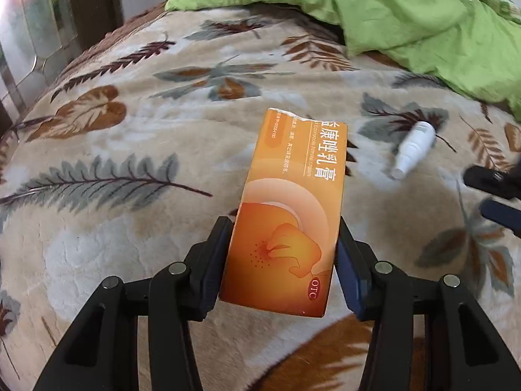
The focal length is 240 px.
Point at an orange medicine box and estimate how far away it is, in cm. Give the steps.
Location: (286, 226)
Endpoints: (241, 203), (339, 224)
Span in pixels = √((339 − 241)² + (224 − 203)²) = 100 px
True span ≈ 4.5 cm
Distance = focal length × true span / span in pixels = 240 × 4.5 / 100 = 10.8 cm
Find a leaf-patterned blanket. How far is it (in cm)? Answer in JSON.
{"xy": [123, 167], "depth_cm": 18.2}
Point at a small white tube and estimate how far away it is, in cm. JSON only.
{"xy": [417, 142], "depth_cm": 22.1}
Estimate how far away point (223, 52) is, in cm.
33.0
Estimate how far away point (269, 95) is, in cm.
26.1
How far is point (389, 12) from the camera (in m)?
0.33
